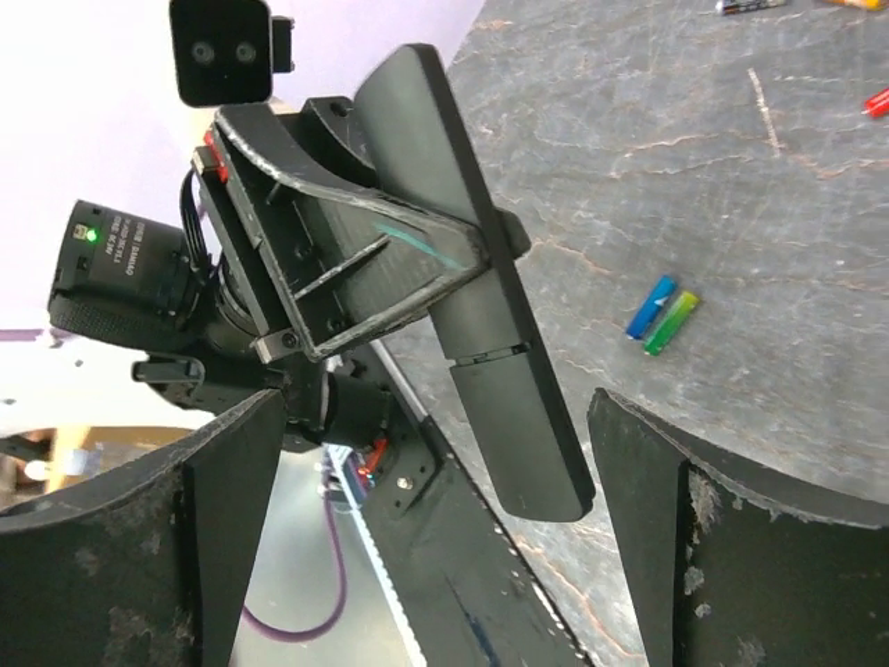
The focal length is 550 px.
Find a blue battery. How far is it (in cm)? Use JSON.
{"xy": [646, 313], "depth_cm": 33.4}
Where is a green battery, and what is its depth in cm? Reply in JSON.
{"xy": [686, 302], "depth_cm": 31.8}
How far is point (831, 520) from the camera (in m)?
0.061
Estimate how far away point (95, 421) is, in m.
0.388
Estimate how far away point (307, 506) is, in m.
0.577
